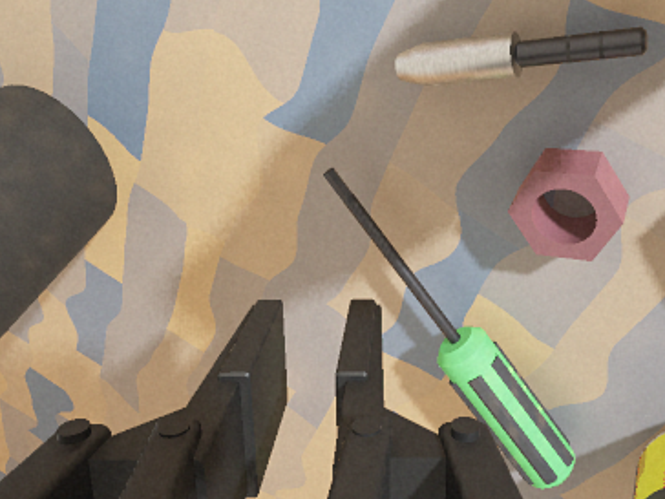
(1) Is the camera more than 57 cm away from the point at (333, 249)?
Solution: no
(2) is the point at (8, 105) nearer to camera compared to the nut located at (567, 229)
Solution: no
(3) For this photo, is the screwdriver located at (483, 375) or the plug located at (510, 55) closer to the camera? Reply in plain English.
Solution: The plug, I think.
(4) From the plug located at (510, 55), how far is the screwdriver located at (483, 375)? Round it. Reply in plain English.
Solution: Around 10 cm.
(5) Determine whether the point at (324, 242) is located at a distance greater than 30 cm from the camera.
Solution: no
